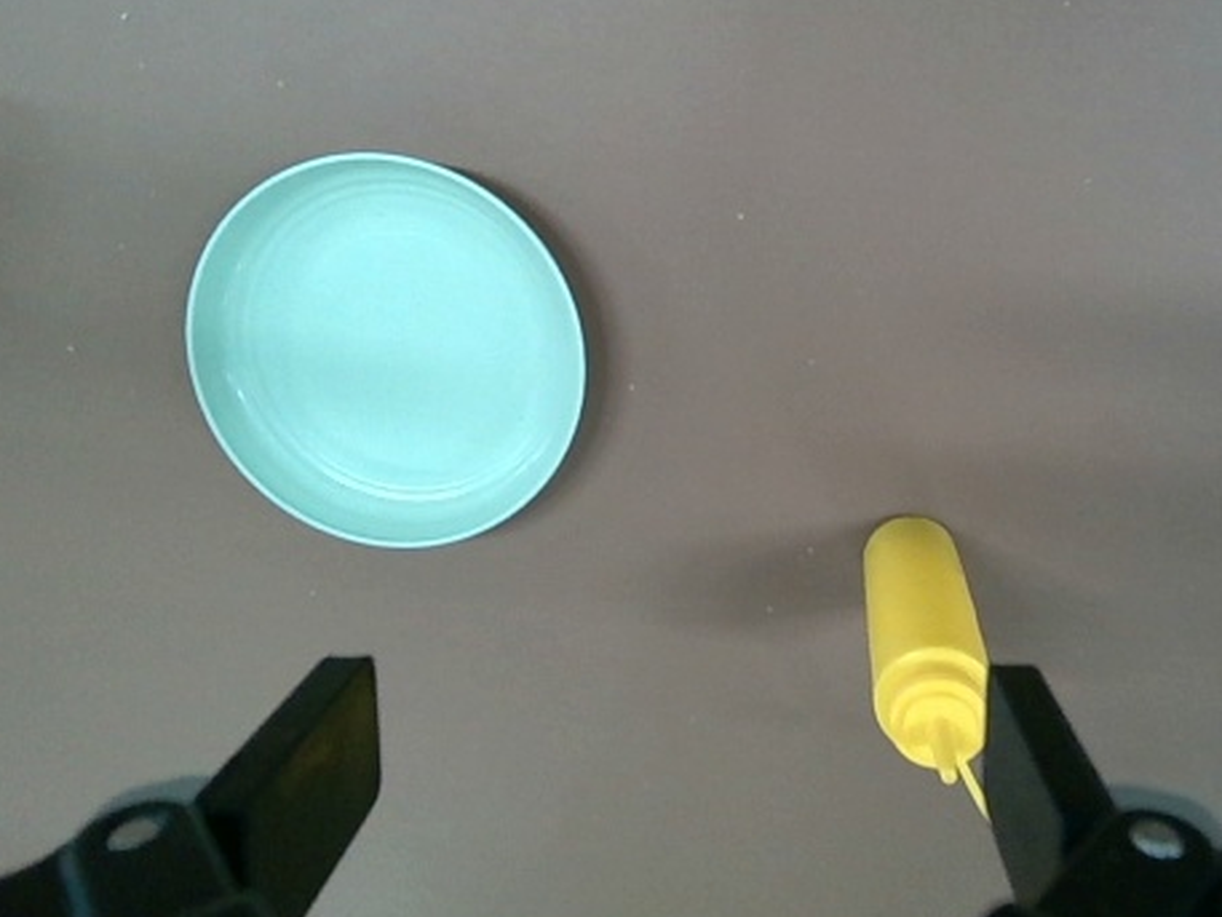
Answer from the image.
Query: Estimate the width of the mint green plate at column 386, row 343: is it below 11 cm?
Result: No.
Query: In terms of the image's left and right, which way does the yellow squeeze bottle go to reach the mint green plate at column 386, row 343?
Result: Left.
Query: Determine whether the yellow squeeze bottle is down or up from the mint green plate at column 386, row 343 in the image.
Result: Down.
